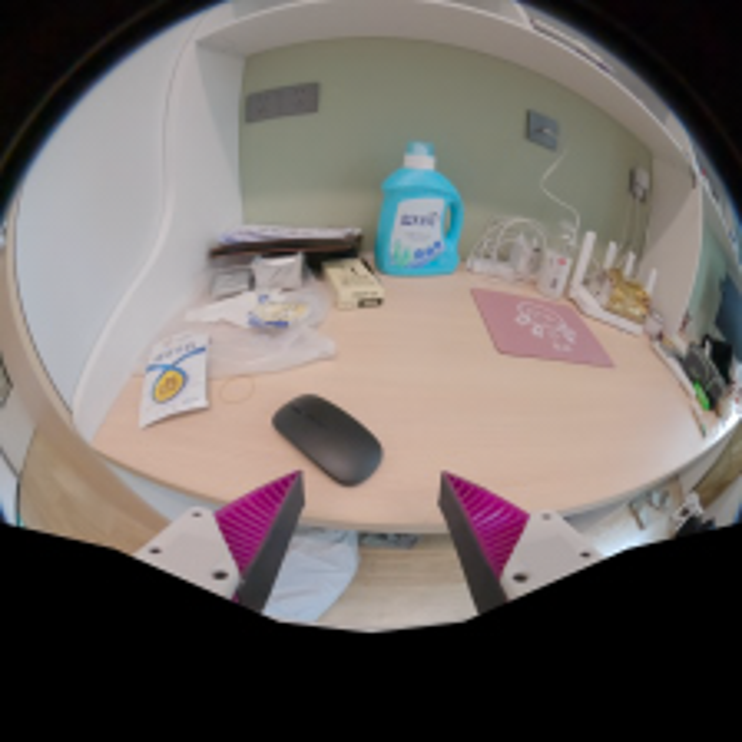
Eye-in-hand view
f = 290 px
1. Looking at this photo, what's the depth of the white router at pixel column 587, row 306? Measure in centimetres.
approximately 49.4 centimetres
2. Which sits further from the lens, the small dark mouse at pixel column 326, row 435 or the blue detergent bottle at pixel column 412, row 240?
the blue detergent bottle
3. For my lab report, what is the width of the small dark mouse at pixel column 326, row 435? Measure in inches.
approximately 2.1 inches
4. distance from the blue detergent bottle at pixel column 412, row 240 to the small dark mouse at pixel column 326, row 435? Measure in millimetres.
approximately 411 millimetres
